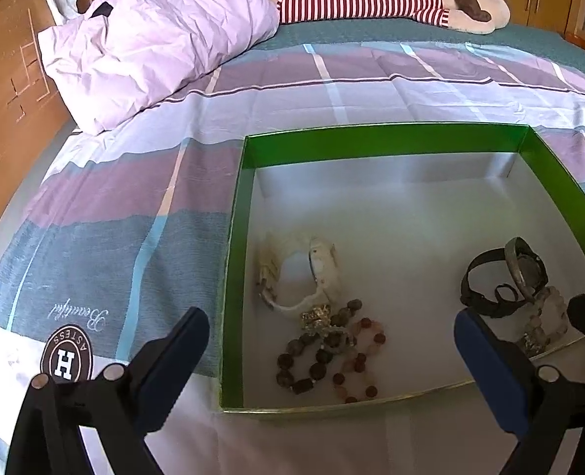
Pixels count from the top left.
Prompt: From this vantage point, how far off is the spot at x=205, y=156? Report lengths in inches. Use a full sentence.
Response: The estimated depth of the spot at x=205, y=156 from the camera is 13.9 inches.

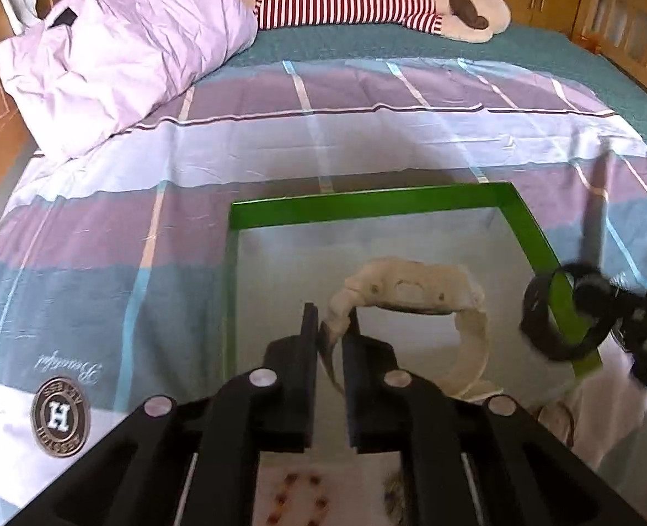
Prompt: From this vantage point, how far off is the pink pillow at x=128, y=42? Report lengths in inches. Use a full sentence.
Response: The estimated depth of the pink pillow at x=128, y=42 from the camera is 15.7 inches.

